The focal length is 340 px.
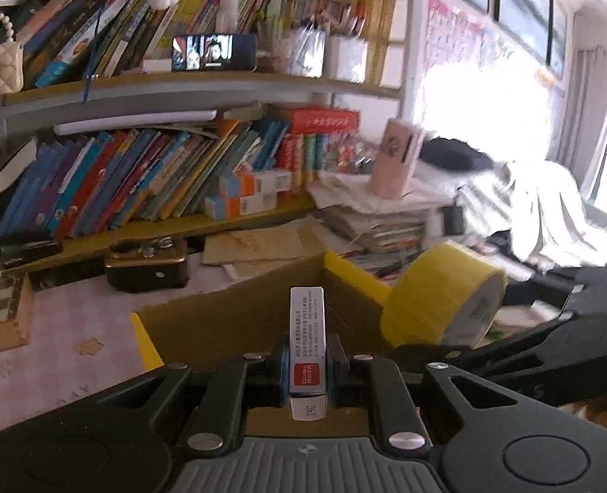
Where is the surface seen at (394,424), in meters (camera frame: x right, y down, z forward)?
(0.019, 0.037, 0.064)

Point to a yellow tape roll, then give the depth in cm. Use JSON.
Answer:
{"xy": [442, 301], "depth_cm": 18.3}

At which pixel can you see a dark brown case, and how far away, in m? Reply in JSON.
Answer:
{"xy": [148, 265], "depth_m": 0.480}

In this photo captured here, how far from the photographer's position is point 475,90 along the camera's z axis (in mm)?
1441

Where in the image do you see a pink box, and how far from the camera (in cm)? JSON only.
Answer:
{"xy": [394, 161], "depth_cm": 67.4}

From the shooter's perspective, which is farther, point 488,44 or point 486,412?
point 488,44

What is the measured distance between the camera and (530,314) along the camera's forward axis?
0.431 meters

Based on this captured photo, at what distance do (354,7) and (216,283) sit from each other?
2.327 ft

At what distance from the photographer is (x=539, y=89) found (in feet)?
6.263

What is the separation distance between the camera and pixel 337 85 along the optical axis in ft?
2.205

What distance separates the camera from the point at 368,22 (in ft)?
2.291

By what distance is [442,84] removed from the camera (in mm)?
1293

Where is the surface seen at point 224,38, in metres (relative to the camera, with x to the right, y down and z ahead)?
(-0.140, -0.374, 0.524)

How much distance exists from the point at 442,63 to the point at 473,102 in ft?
1.160

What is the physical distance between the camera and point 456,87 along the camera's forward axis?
4.444 feet

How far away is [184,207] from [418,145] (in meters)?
0.498

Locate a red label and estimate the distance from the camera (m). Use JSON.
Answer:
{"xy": [306, 375], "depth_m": 0.115}

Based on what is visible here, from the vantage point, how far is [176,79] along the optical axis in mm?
503

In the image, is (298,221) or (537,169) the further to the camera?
(537,169)

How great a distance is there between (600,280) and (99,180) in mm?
697

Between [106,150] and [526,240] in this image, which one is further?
[526,240]
